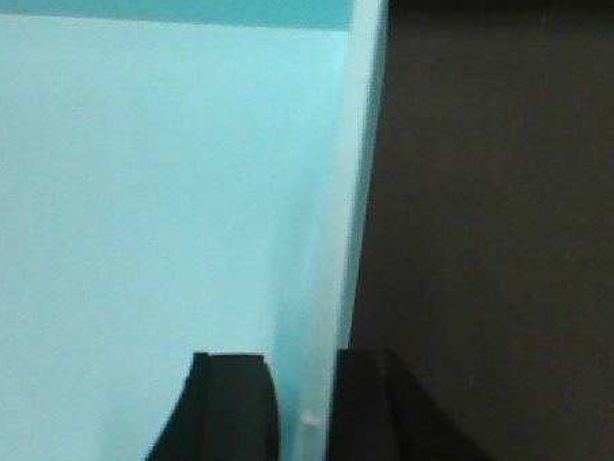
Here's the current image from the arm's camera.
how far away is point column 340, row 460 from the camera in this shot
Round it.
9 cm
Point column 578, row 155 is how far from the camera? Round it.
64 cm
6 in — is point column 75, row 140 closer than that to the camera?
No
